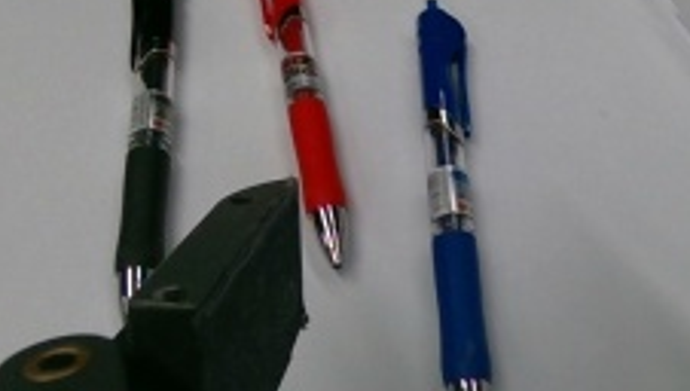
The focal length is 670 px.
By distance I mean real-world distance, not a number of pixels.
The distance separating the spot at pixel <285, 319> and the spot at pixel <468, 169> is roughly 111 millimeters.
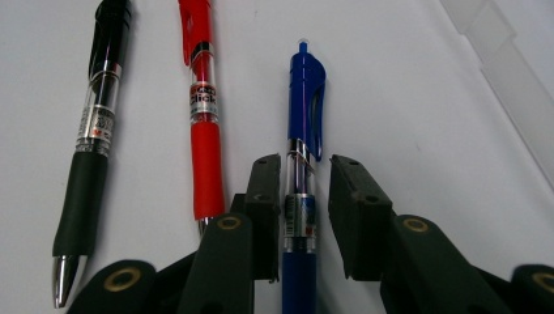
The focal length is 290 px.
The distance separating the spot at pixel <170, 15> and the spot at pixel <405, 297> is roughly 164 millimeters.
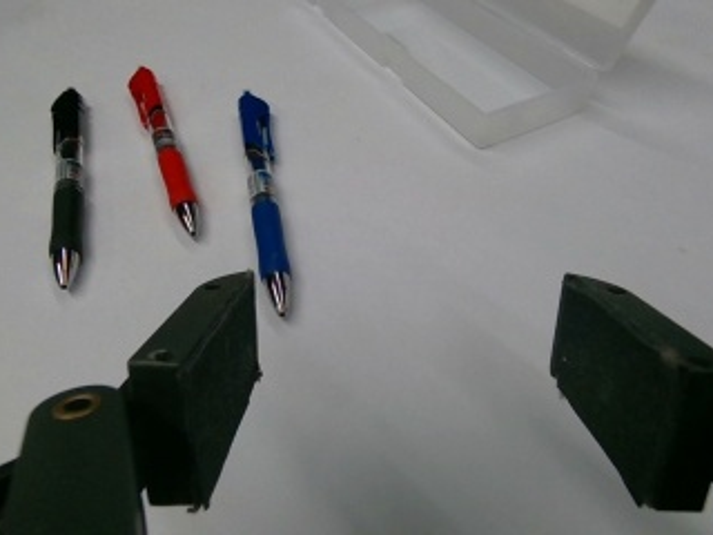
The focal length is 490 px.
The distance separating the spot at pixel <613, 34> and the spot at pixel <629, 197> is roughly 91 millimeters.
